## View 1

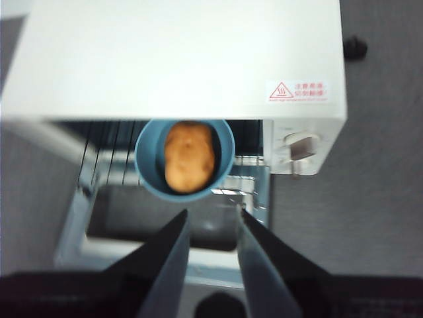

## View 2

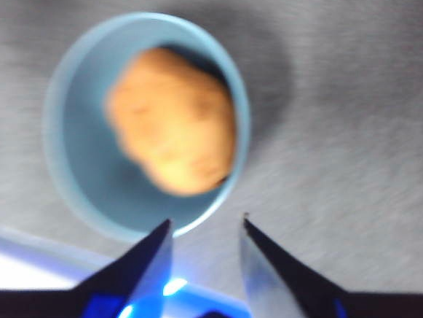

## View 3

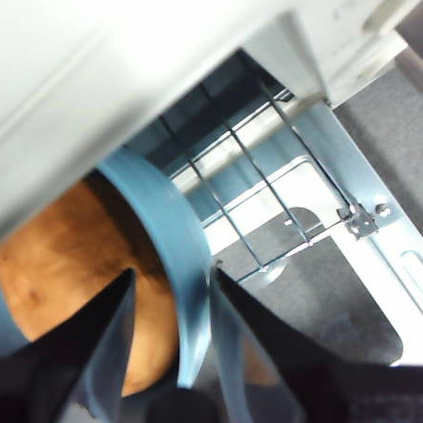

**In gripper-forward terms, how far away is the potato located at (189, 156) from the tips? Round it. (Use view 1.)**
Looks like 20 cm.

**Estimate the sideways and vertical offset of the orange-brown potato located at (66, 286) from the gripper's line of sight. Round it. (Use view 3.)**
Translate 4 cm left and 1 cm down.

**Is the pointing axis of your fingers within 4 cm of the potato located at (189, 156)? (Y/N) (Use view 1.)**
N

